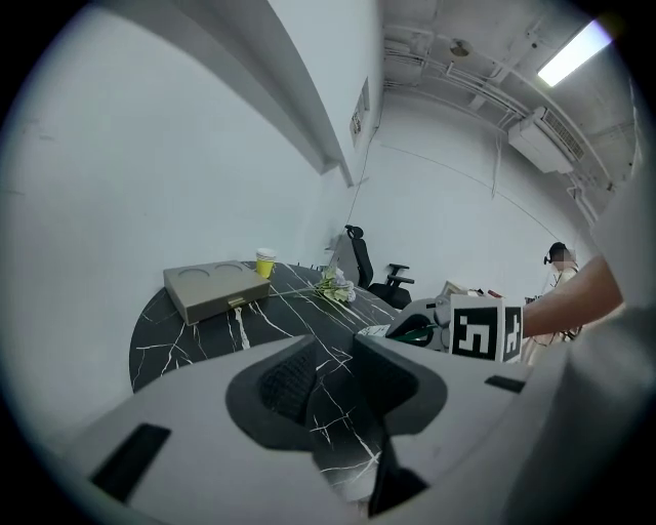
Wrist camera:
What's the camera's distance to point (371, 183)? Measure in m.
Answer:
1.77
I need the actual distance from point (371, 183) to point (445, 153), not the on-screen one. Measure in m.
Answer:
1.08
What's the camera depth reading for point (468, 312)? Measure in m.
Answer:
0.12
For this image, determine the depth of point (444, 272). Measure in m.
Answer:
1.75
